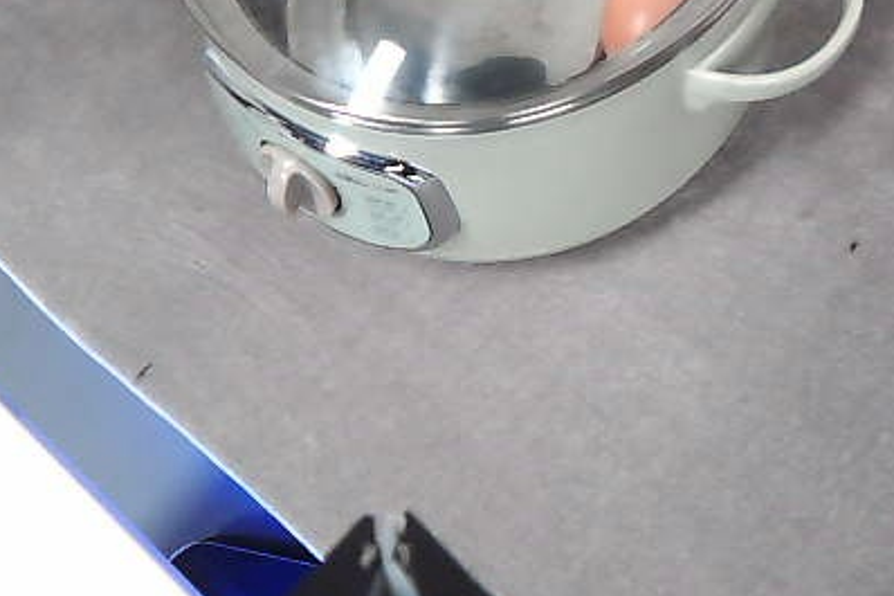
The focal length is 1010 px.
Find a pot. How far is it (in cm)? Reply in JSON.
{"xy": [528, 172], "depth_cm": 37.1}
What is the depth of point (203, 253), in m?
0.507
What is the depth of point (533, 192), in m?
0.386
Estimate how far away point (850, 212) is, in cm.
45.2
